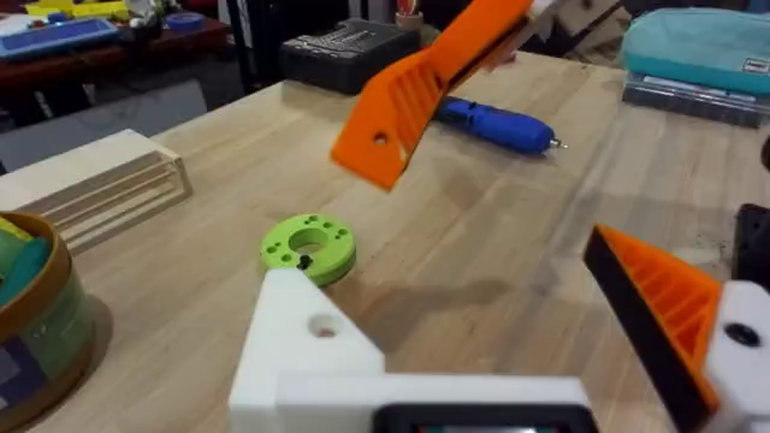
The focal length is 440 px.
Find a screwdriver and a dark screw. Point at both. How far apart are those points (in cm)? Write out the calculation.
Screwdriver: at (509, 128), depth ≈ 56.6 cm
Dark screw: at (739, 331), depth ≈ 11.4 cm
Gap across the image ≈ 16.5 cm
Depth gap = 56.6 − 11.4 = 45.2 cm
Distance = √(gap across the image² + depth gap²) = √(16.5² + 45.2²) = 48.1 cm
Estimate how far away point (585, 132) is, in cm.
62.8
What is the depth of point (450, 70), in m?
0.227
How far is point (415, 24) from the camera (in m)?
0.910
